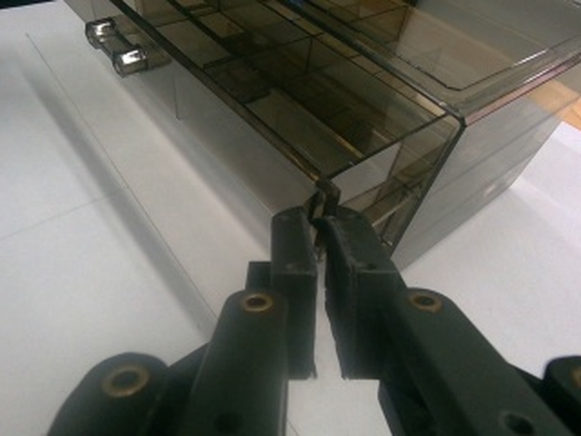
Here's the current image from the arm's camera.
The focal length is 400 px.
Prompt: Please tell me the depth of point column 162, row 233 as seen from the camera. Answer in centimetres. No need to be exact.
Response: 20

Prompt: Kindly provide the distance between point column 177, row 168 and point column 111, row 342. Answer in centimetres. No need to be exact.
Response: 11

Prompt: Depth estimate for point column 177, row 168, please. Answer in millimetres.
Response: 232

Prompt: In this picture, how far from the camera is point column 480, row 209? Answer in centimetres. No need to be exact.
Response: 23

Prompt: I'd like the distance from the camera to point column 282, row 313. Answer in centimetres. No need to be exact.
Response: 7

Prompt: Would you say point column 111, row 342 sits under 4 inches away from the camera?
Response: No.

